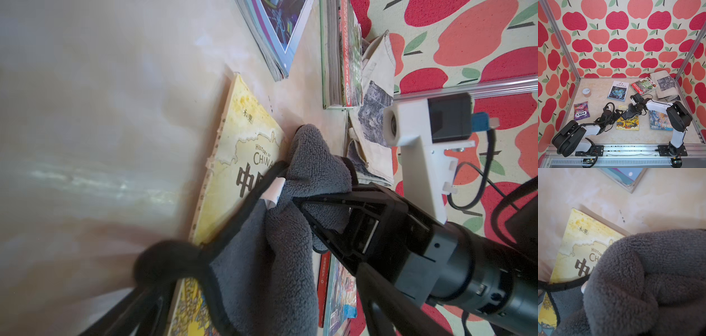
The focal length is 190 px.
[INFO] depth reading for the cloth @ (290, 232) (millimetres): 138
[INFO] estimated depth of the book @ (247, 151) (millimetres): 139
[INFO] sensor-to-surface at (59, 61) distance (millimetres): 63
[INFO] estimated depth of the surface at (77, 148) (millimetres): 67
